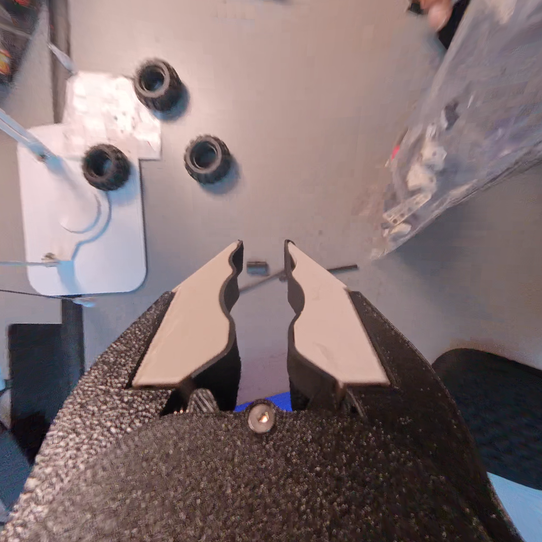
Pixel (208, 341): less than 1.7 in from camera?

Nope

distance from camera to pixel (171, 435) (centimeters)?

It's roughly 4.9 cm from the lens.

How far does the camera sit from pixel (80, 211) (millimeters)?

About 300 mm.

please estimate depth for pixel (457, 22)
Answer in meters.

About 0.248 m from the camera.

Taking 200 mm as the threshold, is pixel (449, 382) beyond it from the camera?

Yep

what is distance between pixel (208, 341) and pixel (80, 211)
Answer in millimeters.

Roughly 335 mm.

